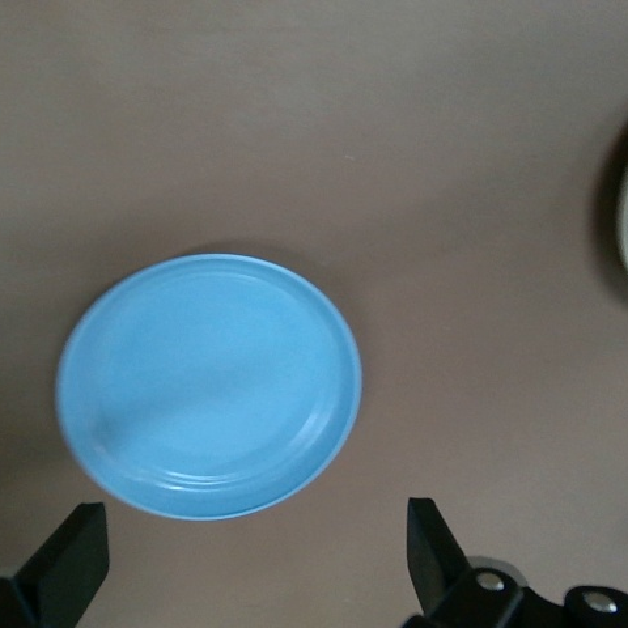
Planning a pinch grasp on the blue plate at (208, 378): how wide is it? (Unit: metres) 0.203 m
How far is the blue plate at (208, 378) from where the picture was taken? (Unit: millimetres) 356 mm
